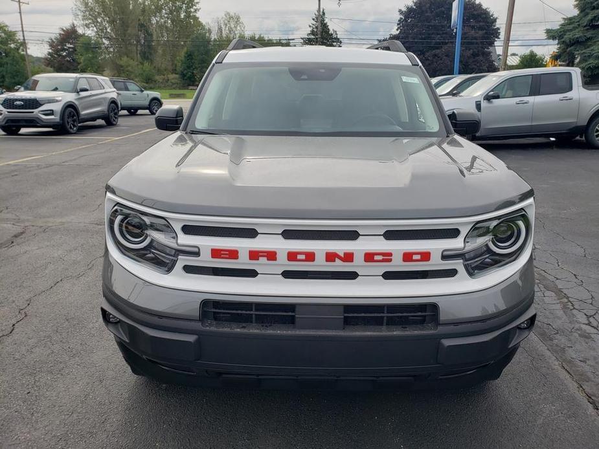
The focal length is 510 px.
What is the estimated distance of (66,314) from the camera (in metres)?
3.58

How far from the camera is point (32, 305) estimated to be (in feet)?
12.3

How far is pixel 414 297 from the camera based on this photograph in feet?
6.25

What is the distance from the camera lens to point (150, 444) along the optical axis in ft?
7.53

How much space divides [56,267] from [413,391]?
3.57 meters

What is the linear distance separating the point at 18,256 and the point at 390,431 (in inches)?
156

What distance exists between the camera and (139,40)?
74875 mm

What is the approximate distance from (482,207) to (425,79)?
1.84 metres

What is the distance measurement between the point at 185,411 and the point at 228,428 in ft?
0.86

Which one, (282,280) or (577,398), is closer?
(282,280)

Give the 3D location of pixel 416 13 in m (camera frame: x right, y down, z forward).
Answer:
(13.51, -24.50, 59.59)

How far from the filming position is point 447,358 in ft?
6.34

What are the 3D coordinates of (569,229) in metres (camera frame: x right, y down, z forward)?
(3.02, 0.06, 5.75)

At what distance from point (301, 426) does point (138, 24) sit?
267 ft

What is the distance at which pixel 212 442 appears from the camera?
2.31m

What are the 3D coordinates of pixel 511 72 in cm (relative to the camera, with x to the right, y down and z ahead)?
(475, -341, 1151)

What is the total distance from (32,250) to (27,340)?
2.07 metres

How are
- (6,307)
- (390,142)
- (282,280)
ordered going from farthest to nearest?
(6,307) > (390,142) > (282,280)

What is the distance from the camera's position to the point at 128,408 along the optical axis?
254cm

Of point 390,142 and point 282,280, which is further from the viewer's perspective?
point 390,142

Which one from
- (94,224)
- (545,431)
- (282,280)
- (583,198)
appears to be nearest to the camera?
(282,280)

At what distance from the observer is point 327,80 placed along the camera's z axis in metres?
3.53

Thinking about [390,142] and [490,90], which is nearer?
[390,142]
